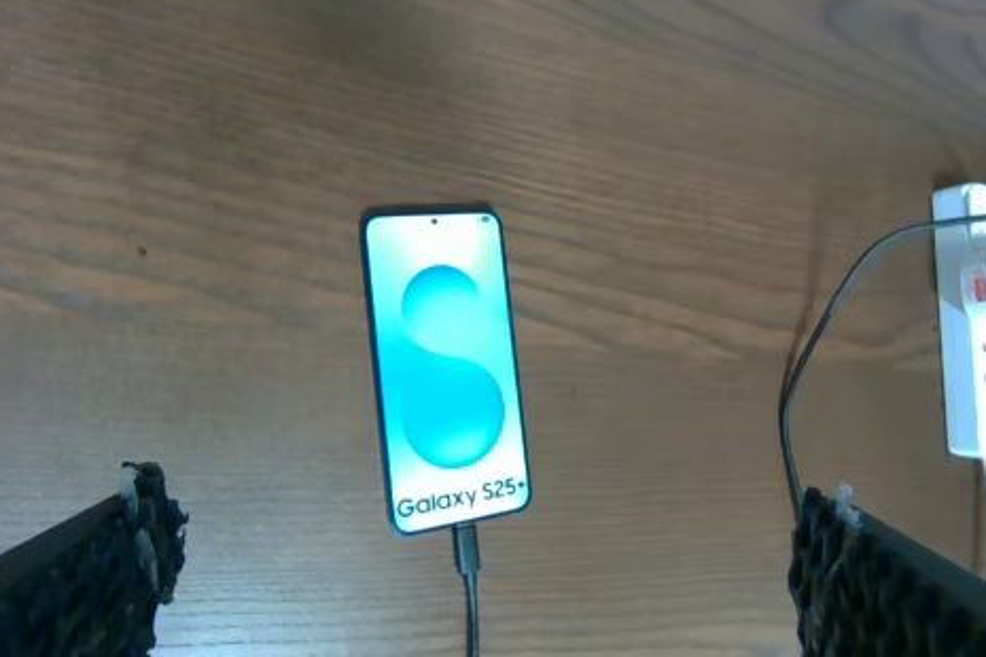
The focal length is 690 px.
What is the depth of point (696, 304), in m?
0.427
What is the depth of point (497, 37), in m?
0.390
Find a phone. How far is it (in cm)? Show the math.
Position in the image: (435, 278)
Opposite edges: (426, 207), (462, 523)
Apparent span = √((462 − 426)² + (523 − 207)²) = 318 px
True span ≈ 15.9 cm
Depth = focal length × true span / apparent span = 690 × 15.9 / 318 = 34.5 cm
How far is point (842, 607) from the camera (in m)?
0.088
